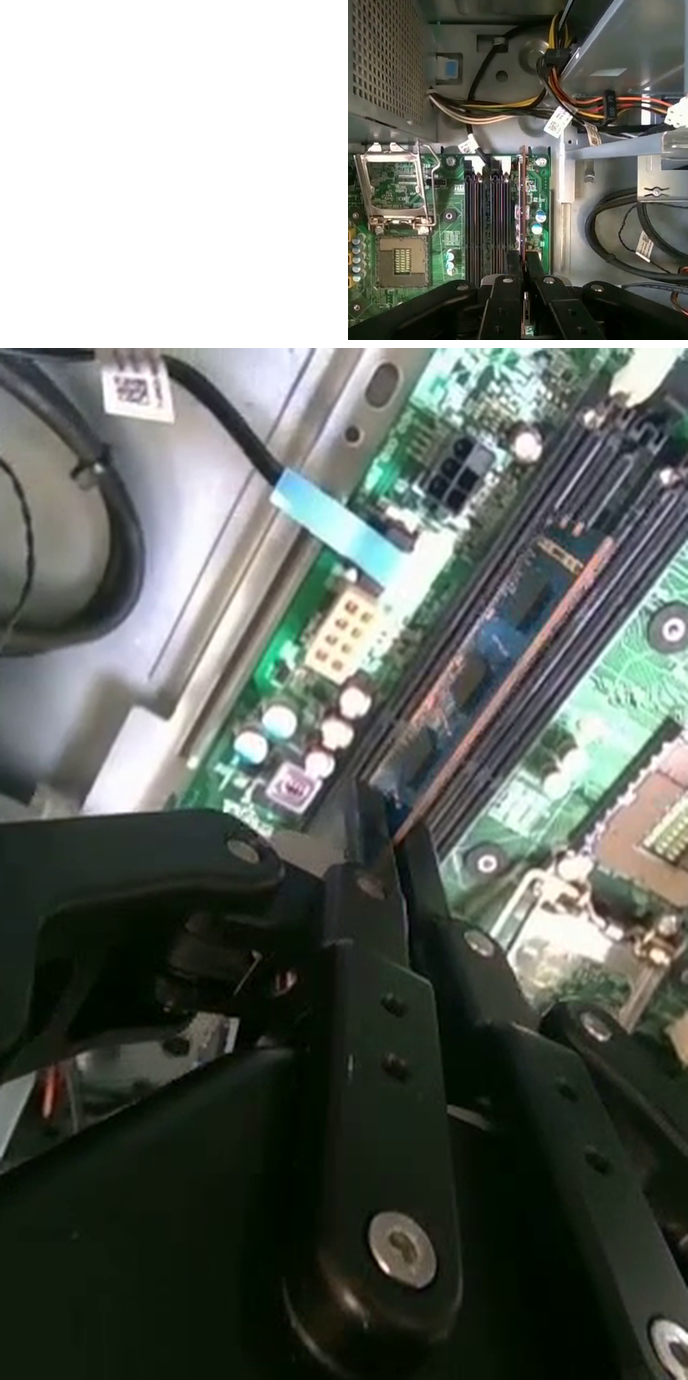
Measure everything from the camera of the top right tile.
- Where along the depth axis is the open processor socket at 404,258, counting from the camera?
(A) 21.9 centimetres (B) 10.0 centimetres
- (A) 21.9 centimetres
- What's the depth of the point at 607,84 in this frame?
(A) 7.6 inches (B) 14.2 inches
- (A) 7.6 inches
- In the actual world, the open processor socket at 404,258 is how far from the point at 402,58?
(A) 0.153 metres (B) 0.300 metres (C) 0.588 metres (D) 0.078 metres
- (A) 0.153 metres
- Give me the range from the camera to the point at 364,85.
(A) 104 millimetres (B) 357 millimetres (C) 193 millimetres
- (A) 104 millimetres
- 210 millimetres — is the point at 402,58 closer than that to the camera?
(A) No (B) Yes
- (B) Yes
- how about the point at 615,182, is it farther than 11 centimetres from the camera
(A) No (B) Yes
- (B) Yes
